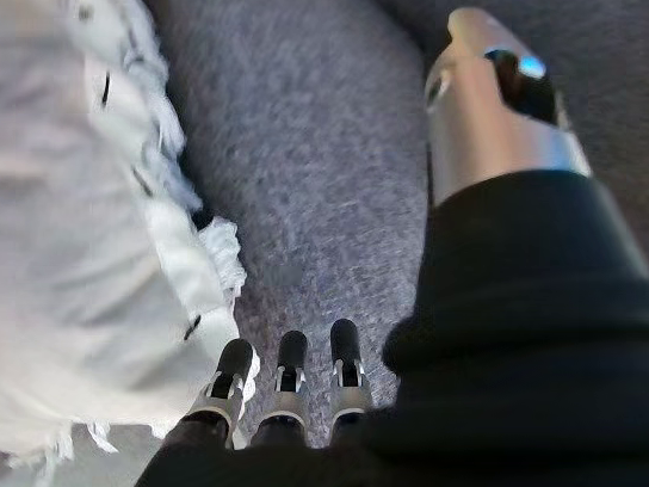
Q1. What depth does the camera see the spot at pixel 111,381 at? Reply in plain English.
A1. About 7.7 inches.

Q2. Depth to the spot at pixel 422,164, please. Reply in plain English.
A2. I'd say 16.5 inches.

Q3. Find the depth of the spot at pixel 326,367. Reply in plain English.
A3. I'd say 9.7 inches.

Q4. Depth comparison between the spot at pixel 233,281 and the spot at pixel 354,374: which is farther? Reply in plain English.
A4. Probably the spot at pixel 233,281.

Q5. The spot at pixel 321,334: how much farther than the spot at pixel 150,332? Reply in plain English.
A5. by 2.1 inches

